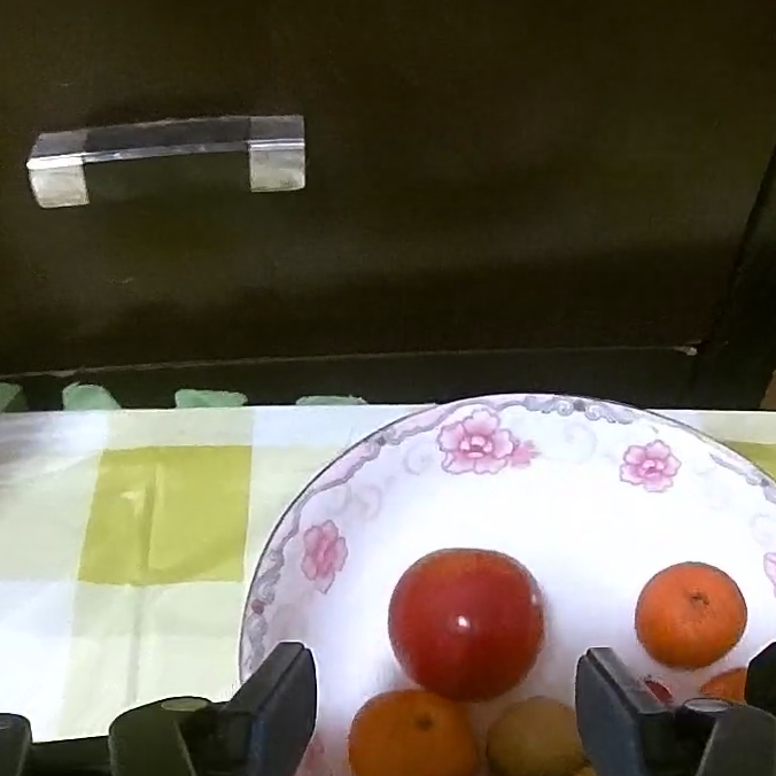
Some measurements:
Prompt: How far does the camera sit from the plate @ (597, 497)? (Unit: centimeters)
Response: 28.8 centimeters

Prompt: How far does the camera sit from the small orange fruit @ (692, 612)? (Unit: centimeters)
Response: 23.9 centimeters

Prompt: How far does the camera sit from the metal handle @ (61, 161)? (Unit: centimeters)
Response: 24.0 centimeters

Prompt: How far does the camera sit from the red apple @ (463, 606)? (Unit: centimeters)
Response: 22.0 centimeters

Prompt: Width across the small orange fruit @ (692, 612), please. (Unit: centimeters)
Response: 3.2 centimeters

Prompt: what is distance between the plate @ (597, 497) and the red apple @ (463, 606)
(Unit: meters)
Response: 0.086 meters

